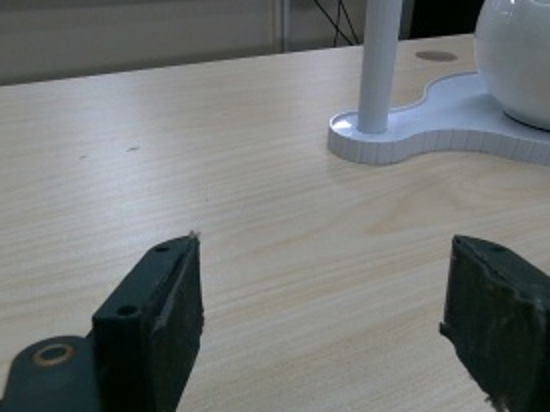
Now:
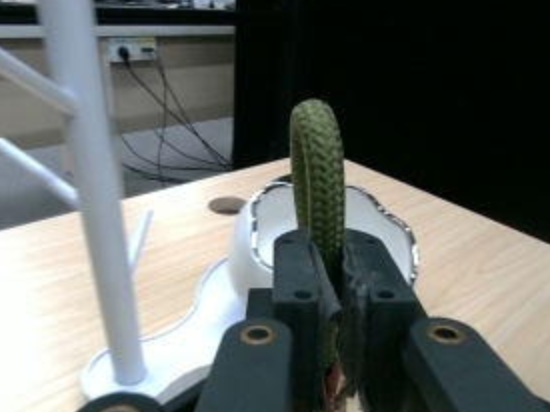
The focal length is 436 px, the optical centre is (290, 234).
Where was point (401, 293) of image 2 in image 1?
on the gripper
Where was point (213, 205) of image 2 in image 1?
[420, 54]
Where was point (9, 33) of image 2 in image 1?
out of view
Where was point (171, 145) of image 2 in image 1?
hidden
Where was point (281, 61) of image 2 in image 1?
out of view
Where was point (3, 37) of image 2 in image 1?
out of view
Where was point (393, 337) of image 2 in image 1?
on the gripper
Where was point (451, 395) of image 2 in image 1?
on the gripper
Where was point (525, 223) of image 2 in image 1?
out of view
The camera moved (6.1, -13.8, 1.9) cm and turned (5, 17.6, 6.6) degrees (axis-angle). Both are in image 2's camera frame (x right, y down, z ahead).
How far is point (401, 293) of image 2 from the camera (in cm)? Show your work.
Match in image 1: it moves with the camera, so can't triangulate
Depth by eye ≈ 8.1 cm
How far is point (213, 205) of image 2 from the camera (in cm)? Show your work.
Match in image 1: (420, 54)
Lens distortion: small
Corrected for the turn = (420, 54) rotated by (-5, -17.6, -6.6) degrees = (263, 97)
Shift in y = 97 - 205 = -108 px
Pixels from centre = 97 - 234 = -137 px
Depth = (focal length × move down - pixels from centre × move ahead) / shift = (436 × (-13.8) - (-137) × 1.9) / (-108) = (-6016.8 - (-260.3)) / (-108) = -5756.5 / (-108) = 53.3 cm
